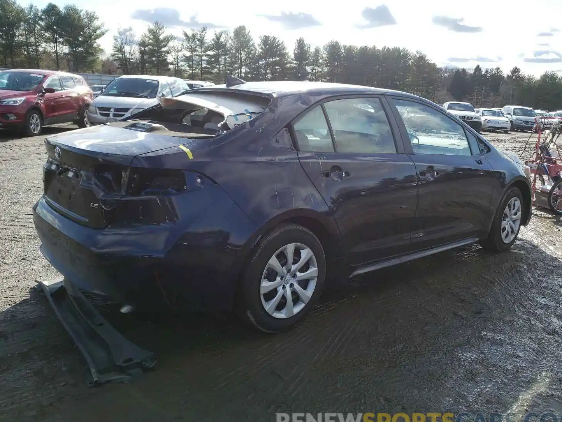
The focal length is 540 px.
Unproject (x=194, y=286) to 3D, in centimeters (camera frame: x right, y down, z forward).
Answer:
(-52, 45, 320)

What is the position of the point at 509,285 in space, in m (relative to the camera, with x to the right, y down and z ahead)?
(2.07, 0.68, 4.84)

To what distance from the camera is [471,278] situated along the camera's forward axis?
4991mm

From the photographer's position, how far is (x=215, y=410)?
2.81 m

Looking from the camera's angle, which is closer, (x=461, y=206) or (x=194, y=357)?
(x=194, y=357)

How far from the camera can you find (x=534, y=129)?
851 centimetres

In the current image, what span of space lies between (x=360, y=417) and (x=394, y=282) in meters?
2.11

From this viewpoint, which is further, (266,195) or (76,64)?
(76,64)

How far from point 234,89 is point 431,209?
1942mm

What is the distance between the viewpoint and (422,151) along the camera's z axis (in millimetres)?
4565

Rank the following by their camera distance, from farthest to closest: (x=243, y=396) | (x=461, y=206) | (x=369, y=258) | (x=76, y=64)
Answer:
(x=76, y=64), (x=461, y=206), (x=369, y=258), (x=243, y=396)

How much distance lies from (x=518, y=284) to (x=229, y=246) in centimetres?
304

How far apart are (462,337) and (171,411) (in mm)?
2110

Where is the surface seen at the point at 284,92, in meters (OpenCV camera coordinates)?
(0.03, -0.85, 3.86)

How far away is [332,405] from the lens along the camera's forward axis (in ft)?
9.53

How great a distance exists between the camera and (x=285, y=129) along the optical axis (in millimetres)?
3670

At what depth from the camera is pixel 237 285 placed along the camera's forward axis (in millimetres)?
3384

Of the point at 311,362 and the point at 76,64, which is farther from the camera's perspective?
the point at 76,64

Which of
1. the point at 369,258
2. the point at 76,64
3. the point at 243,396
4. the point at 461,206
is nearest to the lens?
the point at 243,396

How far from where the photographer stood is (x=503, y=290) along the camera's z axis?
15.5ft

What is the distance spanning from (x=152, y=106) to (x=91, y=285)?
1.63 meters

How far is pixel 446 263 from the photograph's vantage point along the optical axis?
5.39m

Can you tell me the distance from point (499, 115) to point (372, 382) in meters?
33.7
